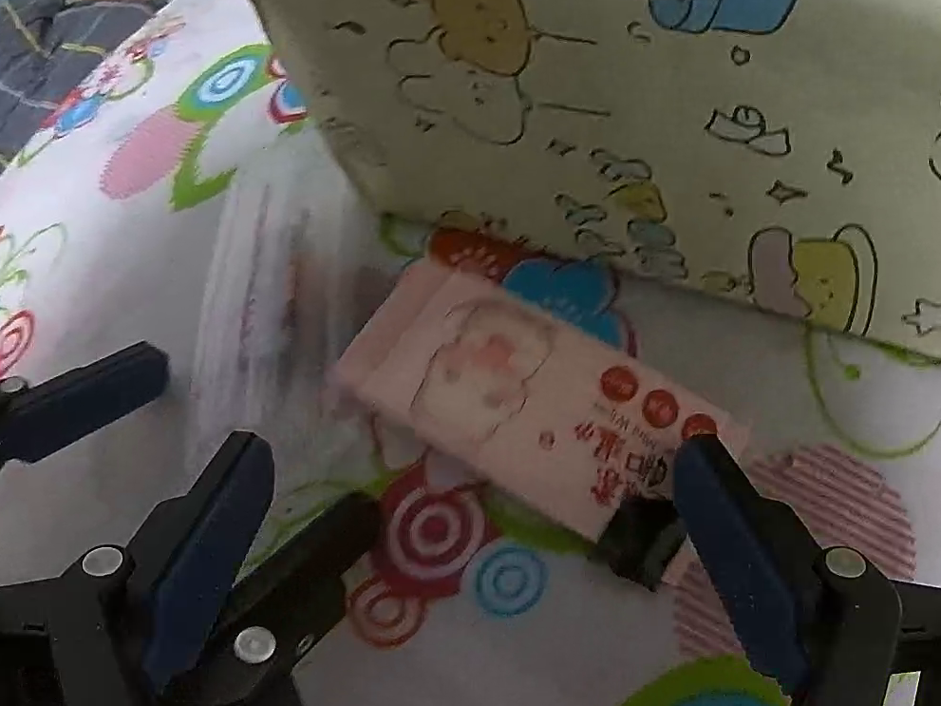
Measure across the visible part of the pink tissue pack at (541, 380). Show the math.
Actual size ≈ 3.9 cm
Edge pixels: (485, 478), (573, 327)
Size in the image = sqrt((573 - 485)^2 + (478 - 327)^2) = 175 px
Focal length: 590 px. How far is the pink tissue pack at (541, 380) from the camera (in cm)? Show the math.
Distance from the camera = focal length * actual size / size in the image = 590 * 3.9 / 175 = 13.1 cm
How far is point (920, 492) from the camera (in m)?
0.101
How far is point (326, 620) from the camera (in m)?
0.098
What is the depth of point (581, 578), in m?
0.112
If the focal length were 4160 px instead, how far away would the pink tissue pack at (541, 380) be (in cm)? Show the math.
Distance from the camera = focal length * actual size / size in the image = 4160 * 3.9 / 175 = 92.7 cm
